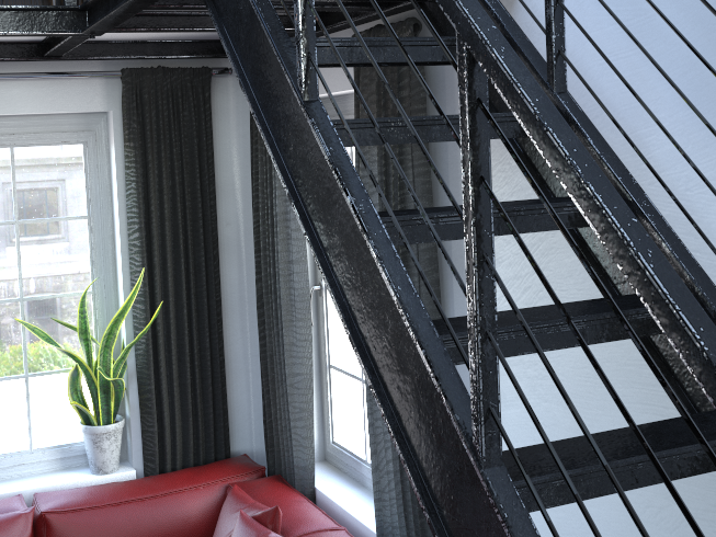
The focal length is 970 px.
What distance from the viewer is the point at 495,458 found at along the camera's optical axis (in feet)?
4.45

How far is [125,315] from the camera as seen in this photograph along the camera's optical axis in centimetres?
402

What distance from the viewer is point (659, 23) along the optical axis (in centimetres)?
214

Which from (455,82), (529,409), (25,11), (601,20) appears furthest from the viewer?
(25,11)

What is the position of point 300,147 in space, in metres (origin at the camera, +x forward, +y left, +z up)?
(1.83, 0.11, 0.23)

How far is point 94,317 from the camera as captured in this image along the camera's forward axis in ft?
14.3

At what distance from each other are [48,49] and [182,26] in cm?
92

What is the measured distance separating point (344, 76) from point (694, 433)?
8.90 ft

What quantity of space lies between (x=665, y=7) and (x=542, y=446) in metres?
1.09

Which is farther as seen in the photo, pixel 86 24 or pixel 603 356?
pixel 86 24

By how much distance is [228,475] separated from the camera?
4216 millimetres

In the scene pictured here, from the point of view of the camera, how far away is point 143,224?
4.15 m

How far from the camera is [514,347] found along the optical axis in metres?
1.61

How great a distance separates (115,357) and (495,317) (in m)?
3.36

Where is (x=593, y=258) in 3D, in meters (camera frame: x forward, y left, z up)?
(1.98, -0.47, 0.02)

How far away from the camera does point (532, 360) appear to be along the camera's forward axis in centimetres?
270

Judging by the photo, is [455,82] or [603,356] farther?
[455,82]

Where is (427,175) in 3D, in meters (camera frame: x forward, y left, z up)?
(2.99, -0.21, 0.28)

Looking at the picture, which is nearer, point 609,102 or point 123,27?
point 609,102

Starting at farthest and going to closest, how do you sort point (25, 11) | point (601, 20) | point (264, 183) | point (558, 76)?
1. point (264, 183)
2. point (25, 11)
3. point (601, 20)
4. point (558, 76)

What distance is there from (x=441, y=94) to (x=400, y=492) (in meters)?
1.30

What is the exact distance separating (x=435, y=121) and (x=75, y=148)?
108 inches

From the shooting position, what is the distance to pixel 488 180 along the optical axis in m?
1.31
